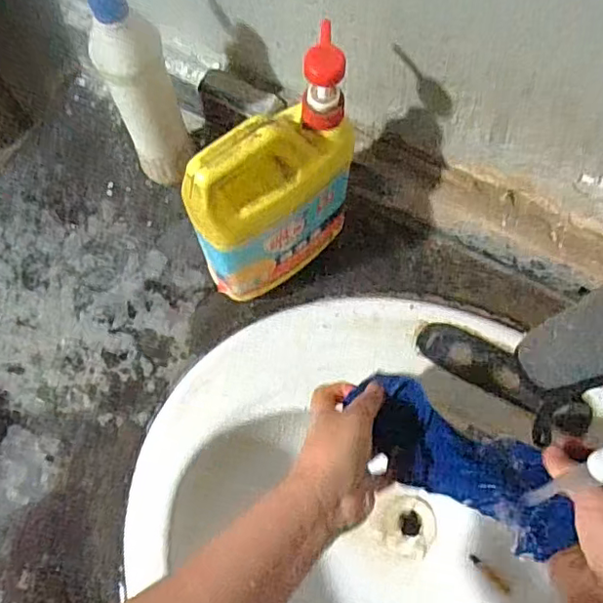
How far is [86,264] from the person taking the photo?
0.604 m

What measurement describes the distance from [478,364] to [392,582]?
10.25 inches

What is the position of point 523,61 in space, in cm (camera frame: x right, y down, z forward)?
(16.3, -17.6, 42.6)

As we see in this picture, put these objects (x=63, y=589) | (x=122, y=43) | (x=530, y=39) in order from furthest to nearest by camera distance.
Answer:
(x=63, y=589) > (x=122, y=43) > (x=530, y=39)

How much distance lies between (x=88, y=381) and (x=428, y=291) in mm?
353

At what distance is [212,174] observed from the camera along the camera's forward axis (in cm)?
38.6

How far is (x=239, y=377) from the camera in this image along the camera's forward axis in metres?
0.555

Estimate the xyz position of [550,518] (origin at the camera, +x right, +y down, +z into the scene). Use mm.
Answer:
(171, 149, 399)

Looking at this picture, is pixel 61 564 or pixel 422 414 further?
pixel 61 564

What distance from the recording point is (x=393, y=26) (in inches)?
17.79

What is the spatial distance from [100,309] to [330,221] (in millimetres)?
248

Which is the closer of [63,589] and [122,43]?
[122,43]

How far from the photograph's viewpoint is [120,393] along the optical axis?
1.845 feet

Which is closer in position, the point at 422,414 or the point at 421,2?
the point at 421,2

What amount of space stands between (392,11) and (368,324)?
0.904ft

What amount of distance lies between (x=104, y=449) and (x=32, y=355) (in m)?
0.121

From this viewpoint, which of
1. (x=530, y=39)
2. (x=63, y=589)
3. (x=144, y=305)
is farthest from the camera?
(x=144, y=305)

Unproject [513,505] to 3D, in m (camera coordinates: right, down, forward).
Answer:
(0.149, 0.144, 0.407)

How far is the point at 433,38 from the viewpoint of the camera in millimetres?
444

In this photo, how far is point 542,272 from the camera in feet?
1.872

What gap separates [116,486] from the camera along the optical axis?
0.535 m

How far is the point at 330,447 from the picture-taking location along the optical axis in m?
0.405

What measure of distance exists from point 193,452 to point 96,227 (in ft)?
0.857
